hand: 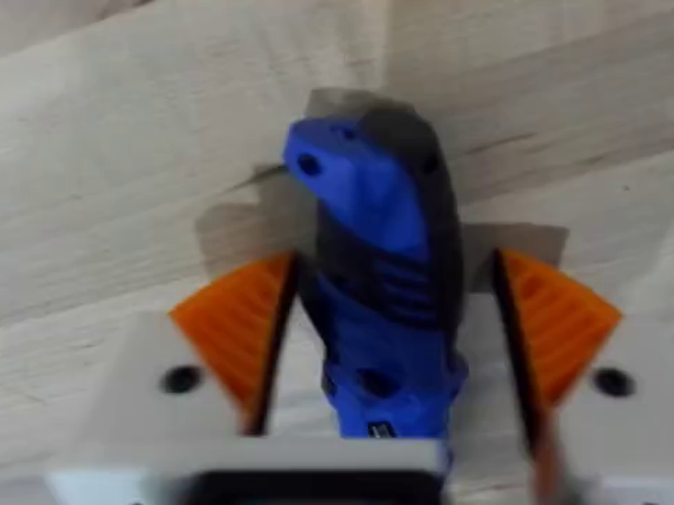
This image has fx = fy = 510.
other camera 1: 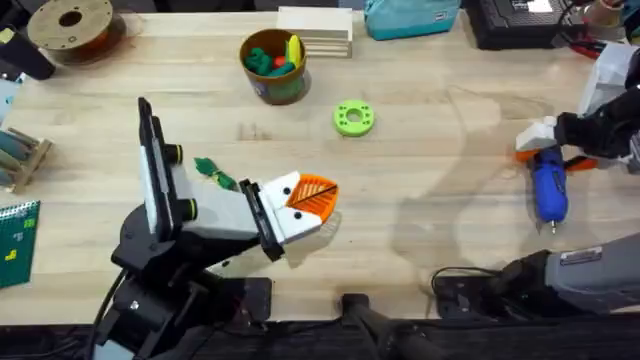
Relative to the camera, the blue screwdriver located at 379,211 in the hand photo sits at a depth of 17.1 cm.
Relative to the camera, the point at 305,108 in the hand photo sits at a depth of 16.4 cm.
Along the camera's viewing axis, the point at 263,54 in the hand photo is 15.5 cm out.
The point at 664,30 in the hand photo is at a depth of 14.4 cm.
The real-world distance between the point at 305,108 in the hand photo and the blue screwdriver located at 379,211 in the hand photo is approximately 4.1 cm.
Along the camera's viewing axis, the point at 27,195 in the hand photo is 18.7 cm out.
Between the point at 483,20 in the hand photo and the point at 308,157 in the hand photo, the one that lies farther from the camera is the point at 308,157 in the hand photo.
